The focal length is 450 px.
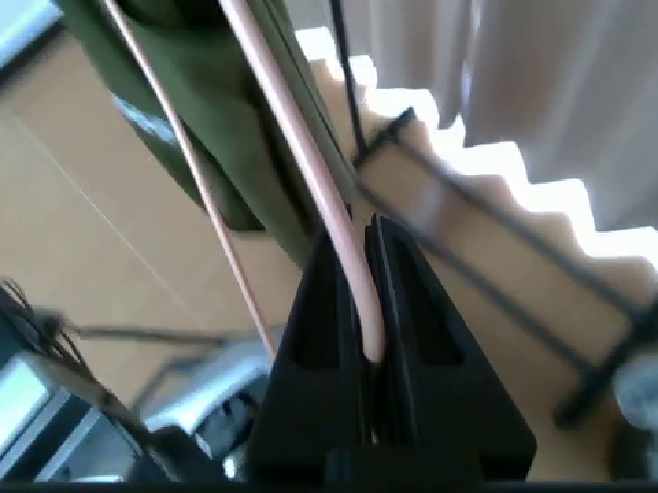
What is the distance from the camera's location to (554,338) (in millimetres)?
901

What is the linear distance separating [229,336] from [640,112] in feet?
3.04

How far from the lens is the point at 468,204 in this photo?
1018mm

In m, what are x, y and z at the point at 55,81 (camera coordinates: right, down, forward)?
(-0.900, -0.543, 1.450)

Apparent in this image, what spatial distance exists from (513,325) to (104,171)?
1.17 m

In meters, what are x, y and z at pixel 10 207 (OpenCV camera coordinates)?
(-0.978, -0.120, 1.352)

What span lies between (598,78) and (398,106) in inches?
19.72

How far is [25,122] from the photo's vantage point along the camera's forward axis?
1.44 metres

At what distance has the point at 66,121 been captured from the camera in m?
1.39

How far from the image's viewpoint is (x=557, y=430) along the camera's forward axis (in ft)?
2.80

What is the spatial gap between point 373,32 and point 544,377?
817 mm

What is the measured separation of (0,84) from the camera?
4.973 feet

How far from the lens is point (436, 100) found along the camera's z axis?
102.8cm

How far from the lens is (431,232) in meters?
1.02

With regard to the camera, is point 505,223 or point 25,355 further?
point 505,223

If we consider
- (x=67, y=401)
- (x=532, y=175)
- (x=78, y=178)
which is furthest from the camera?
(x=78, y=178)

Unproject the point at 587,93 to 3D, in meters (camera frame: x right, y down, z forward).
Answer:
(0.434, -0.257, 0.743)

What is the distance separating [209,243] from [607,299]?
3.029 feet

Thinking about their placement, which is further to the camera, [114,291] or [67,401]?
[114,291]

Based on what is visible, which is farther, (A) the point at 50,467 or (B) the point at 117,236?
(B) the point at 117,236

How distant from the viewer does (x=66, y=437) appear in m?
0.39

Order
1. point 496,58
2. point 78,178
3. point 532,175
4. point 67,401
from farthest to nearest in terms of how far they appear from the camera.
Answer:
point 78,178, point 532,175, point 496,58, point 67,401

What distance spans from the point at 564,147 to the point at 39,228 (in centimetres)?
139.9
